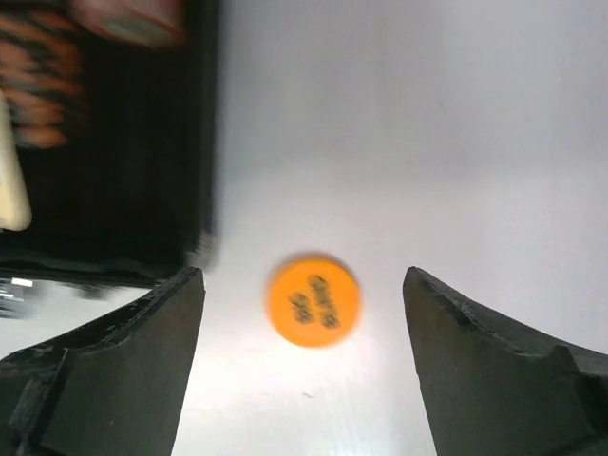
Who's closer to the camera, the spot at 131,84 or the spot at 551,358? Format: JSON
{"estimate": "spot at 551,358"}
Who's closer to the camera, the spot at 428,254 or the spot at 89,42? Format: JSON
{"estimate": "spot at 89,42"}
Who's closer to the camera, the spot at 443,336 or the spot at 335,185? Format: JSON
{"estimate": "spot at 443,336"}
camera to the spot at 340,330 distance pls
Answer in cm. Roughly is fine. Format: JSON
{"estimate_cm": 21}
